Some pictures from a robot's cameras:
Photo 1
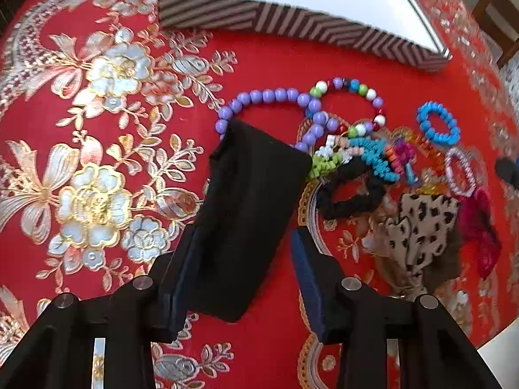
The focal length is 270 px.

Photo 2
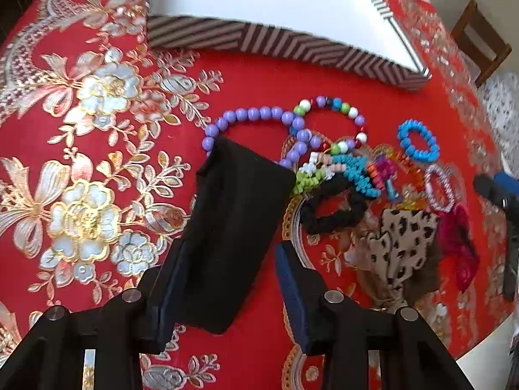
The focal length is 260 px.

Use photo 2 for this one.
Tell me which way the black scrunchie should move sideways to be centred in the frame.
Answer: Left.
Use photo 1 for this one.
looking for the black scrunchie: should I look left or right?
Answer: Right.
